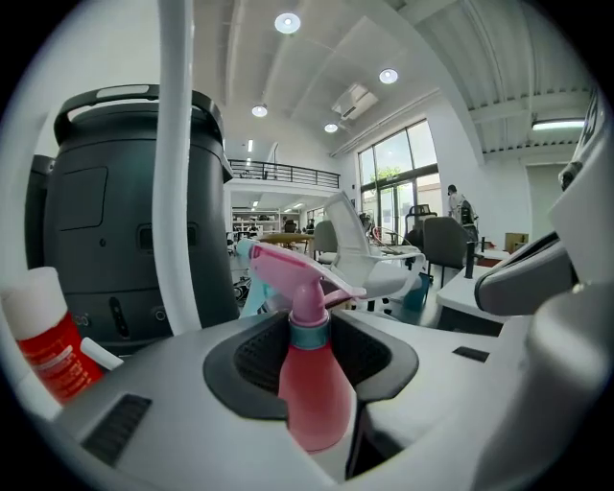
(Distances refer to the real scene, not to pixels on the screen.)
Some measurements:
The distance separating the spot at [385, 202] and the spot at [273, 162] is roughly four hundred seventy centimetres.
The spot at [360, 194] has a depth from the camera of five hundred seventy-nine centimetres.
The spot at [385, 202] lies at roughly four hundred ninety-seven centimetres from the camera.
